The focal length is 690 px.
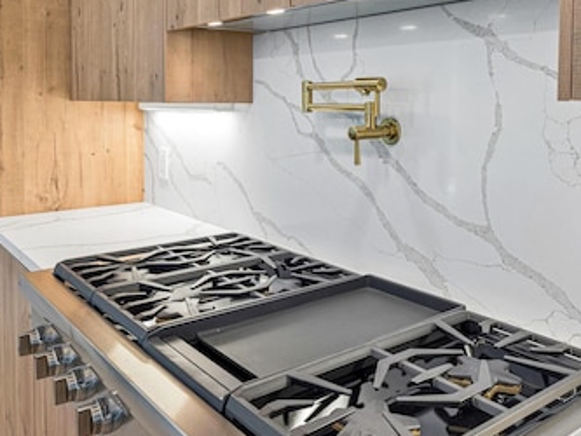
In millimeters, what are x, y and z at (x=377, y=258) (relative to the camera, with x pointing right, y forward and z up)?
(200, 1573, -95)

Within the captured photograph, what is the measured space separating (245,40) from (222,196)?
495 mm

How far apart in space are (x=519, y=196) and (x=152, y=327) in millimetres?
707

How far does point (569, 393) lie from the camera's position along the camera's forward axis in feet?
3.19

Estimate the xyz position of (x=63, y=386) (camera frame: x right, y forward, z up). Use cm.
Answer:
(-46, 140, -34)

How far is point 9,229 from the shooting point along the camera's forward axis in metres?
2.23

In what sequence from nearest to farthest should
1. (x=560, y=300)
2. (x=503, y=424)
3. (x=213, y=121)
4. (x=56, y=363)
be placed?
(x=503, y=424) → (x=560, y=300) → (x=56, y=363) → (x=213, y=121)

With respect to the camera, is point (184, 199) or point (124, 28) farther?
point (184, 199)

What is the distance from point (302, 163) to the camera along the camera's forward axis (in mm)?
1795

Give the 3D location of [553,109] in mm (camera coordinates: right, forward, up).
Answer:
(454, 1190, 187)

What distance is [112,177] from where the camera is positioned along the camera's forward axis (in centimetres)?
264

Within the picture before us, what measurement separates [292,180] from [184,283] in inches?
17.3

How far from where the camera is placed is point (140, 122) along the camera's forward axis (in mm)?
2686

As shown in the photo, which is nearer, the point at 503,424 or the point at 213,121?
the point at 503,424

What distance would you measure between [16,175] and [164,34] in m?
0.98

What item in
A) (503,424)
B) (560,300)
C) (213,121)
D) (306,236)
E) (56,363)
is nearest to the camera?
(503,424)

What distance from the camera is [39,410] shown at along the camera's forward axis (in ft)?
6.01

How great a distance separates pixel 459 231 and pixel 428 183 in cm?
13

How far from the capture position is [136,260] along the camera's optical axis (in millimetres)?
1777

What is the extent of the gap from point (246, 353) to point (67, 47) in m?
1.73

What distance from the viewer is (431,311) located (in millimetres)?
1360

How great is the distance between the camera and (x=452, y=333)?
1191 mm

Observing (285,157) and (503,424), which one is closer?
(503,424)
